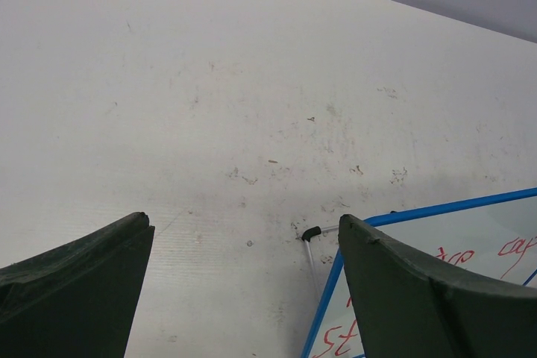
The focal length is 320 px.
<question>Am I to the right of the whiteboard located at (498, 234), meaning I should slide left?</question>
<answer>Nope</answer>
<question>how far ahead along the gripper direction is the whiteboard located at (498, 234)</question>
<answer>6.5 cm</answer>
